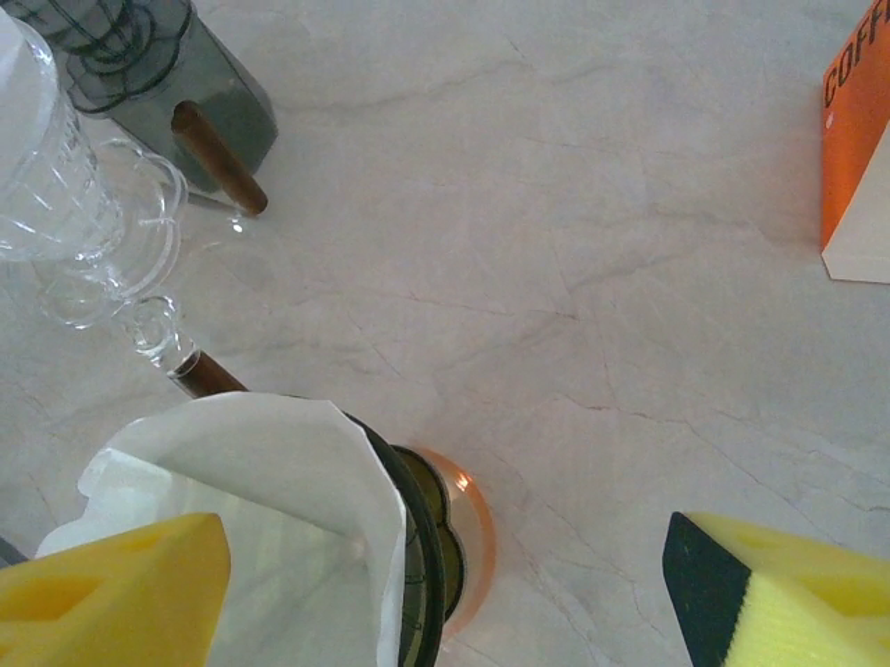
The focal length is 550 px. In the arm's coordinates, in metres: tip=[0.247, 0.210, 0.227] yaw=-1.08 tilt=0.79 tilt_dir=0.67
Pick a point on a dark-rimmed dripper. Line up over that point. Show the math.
Dark-rimmed dripper: pixel (434, 556)
Spot straight below the gripper: (517, 522)
Gap right in the image: about -0.014 m
Gap up in the image: about -0.006 m
Image right, in the arm's axes = (cos(yaw), sin(yaw)) = (cos(-1.08), sin(-1.08)) = (0.471, -0.882)
Image up, in the arm's axes = (-sin(yaw), cos(yaw)) = (0.882, 0.471)
Move = gap right * image right + gap up * image up = -0.014 * (0.471, -0.882) + (-0.006) * (0.882, 0.471) = (-0.012, 0.010) m
Target = tip + move = (0.247, 0.210) + (-0.012, 0.010) = (0.235, 0.220) m
Distance to move = sqrt((-0.012)^2 + 0.010^2) = 0.016 m
Lined up to begin with (within 0.02 m)? 0.016 < 0.02, so yes
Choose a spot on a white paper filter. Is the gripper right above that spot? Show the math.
White paper filter: pixel (237, 507)
Spot straight below the gripper: (517, 522)
Gap right in the image: about -0.081 m
Gap up in the image: about 0.007 m
Image right, in the arm's axes = (cos(yaw), sin(yaw)) = (cos(-1.08), sin(-1.08)) = (0.471, -0.882)
Image up, in the arm's axes = (-sin(yaw), cos(yaw)) = (0.882, 0.471)
Move = gap right * image right + gap up * image up = -0.081 * (0.471, -0.882) + 0.007 * (0.882, 0.471) = (-0.032, 0.075) m
Target = tip + move = (0.247, 0.210) + (-0.032, 0.075) = (0.215, 0.285) m
Distance to move = sqrt((-0.032)^2 + 0.075^2) = 0.082 m
Lined up (within 0.02 m)? 0.082 >= 0.02, so no
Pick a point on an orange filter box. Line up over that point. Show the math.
Orange filter box: pixel (855, 139)
Spot straight below the gripper: (517, 522)
Gap right in the image: about 0.178 m
Gap up in the image: about 0.176 m
Image right, in the arm's axes = (cos(yaw), sin(yaw)) = (cos(-1.08), sin(-1.08)) = (0.471, -0.882)
Image up, in the arm's axes = (-sin(yaw), cos(yaw)) = (0.882, 0.471)
Move = gap right * image right + gap up * image up = 0.178 * (0.471, -0.882) + 0.176 * (0.882, 0.471) = (0.239, -0.074) m
Target = tip + move = (0.247, 0.210) + (0.239, -0.074) = (0.486, 0.136) m
Distance to move = sqrt(0.239^2 + (-0.074)^2) = 0.250 m
Lined up to begin with (within 0.02 m)? 0.250 >= 0.02, so no
